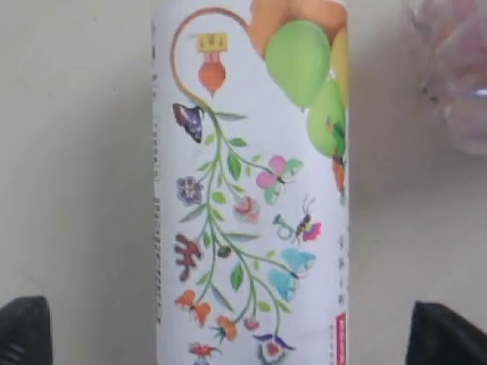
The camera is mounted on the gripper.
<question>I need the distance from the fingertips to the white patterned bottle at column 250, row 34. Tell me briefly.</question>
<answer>I estimate 3.3 inches.</answer>
